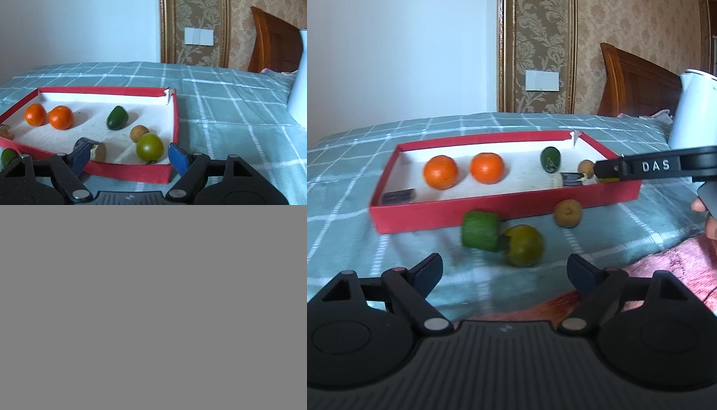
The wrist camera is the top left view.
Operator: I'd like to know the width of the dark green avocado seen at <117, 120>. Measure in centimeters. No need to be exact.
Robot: 3 centimeters.
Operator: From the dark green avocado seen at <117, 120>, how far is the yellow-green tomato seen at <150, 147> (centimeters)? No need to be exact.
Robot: 8 centimeters.
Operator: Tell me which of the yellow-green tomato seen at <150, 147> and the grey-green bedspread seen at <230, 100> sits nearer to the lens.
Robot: The yellow-green tomato.
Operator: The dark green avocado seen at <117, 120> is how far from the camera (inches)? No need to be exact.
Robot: 10 inches.
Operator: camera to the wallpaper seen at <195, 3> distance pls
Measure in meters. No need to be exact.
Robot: 0.67 meters.
